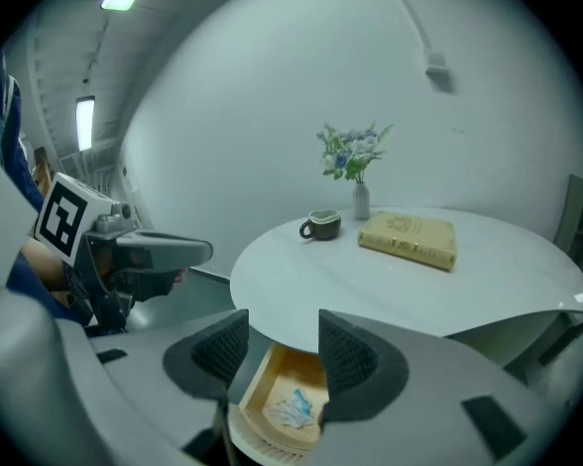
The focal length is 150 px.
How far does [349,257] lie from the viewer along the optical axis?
0.342 meters

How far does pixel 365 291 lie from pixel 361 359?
8.40 inches

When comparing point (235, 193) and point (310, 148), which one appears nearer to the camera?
point (310, 148)

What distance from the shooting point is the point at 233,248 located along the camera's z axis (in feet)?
3.670

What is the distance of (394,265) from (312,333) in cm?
22.4

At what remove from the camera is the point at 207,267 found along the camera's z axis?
1443 mm

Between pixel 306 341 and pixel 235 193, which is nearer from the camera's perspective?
pixel 306 341

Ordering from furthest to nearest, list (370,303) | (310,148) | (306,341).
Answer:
1. (310,148)
2. (370,303)
3. (306,341)

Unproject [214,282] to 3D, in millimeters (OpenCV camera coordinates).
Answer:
(-866, 552, 1517)

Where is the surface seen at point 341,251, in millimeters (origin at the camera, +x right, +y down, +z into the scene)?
(128, 46, 372)

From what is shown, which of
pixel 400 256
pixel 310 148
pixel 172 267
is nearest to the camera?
pixel 172 267

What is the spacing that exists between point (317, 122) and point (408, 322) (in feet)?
2.316

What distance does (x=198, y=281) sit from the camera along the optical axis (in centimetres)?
156.7

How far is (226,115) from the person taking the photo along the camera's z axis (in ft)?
2.169

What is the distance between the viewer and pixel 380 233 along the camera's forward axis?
32.8 centimetres

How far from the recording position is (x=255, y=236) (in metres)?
0.965

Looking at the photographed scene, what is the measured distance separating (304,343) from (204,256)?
18.0 centimetres

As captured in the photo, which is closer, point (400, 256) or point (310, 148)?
point (400, 256)

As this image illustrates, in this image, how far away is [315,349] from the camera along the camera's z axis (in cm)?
17.2

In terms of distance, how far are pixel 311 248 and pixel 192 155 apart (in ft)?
3.452

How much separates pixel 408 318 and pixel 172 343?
0.279 meters

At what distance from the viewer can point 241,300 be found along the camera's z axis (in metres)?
0.274

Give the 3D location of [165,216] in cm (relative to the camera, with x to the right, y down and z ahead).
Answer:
(-144.1, -20.3, 139.2)
